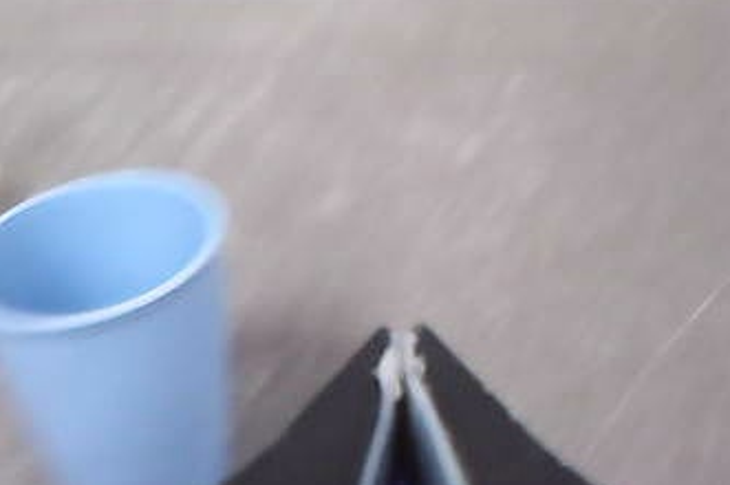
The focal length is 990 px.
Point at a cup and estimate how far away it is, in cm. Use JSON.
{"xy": [102, 340], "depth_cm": 29.3}
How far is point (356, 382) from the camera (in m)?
0.111
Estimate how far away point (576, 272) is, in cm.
45.6
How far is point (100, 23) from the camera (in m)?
0.766
